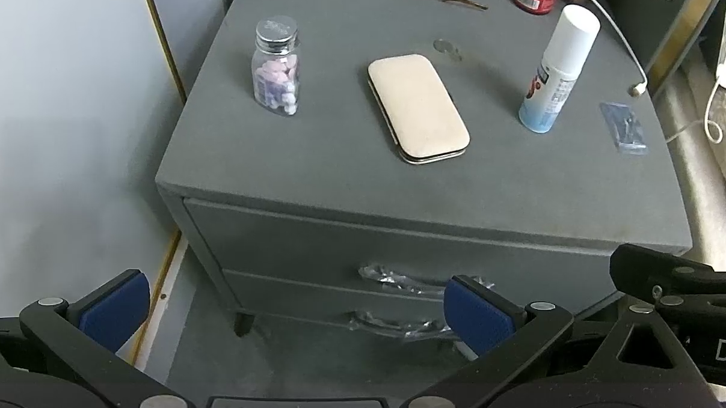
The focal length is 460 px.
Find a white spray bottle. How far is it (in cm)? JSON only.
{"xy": [557, 72], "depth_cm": 29.2}
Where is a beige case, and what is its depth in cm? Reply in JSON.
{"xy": [417, 108], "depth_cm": 35.7}
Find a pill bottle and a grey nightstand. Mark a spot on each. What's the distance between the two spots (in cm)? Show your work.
Pill bottle: pixel (277, 75), depth ≈ 34.2 cm
Grey nightstand: pixel (373, 189), depth ≈ 33.5 cm
Difference in the image plane ≈ 11.2 cm
Depth difference = 34.2 - 33.5 = 0.7 cm
Straight-line distance = √(difference in the image plane² + depth difference²) = √(11.2² + 0.7²) = 11.2 cm
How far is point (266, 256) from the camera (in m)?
0.435
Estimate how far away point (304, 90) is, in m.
0.387
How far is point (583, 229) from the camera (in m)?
0.305
